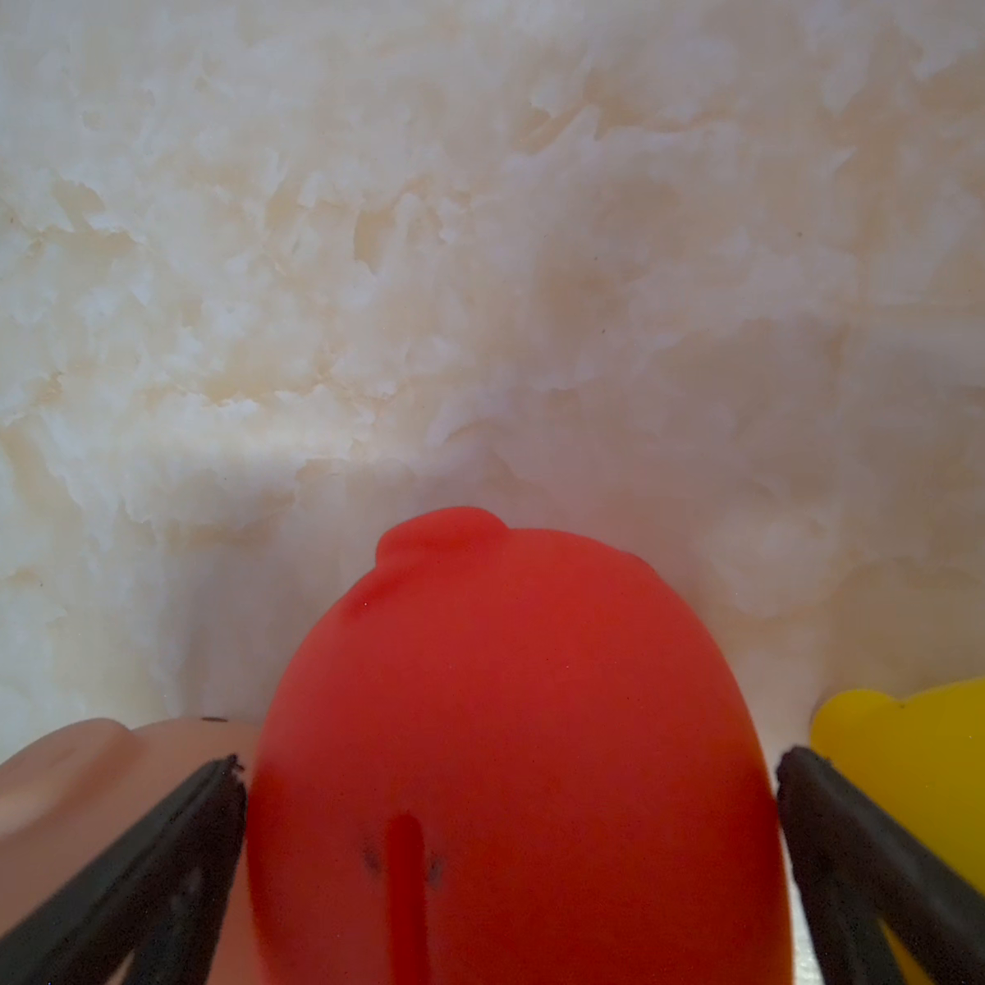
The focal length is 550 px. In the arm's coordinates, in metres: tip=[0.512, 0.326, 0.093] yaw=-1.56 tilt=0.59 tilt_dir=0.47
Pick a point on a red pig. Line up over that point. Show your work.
Red pig: pixel (509, 726)
Where the gripper would land: (511, 788)
Error right in the picture: about 0.004 m
Error up in the picture: about 0.015 m
Picture right, in the arm's axes = (cos(yaw), sin(yaw)) = (cos(-1.56), sin(-1.56)) = (0.011, -1.000)
Picture up, in the arm's axes = (-sin(yaw), cos(yaw)) = (1.000, 0.011)
Move = error right * picture right + error up * picture up = 0.004 * (0.011, -1.000) + 0.015 * (1.000, 0.011) = (0.015, -0.004) m
Goal = tip + move = (0.512, 0.326) + (0.015, -0.004) = (0.527, 0.322) m
Length of the move = sqrt(0.015^2 + (-0.004)^2) = 0.016 m
Lined up before the move (within 0.02 m)? 0.016 < 0.02, so yes
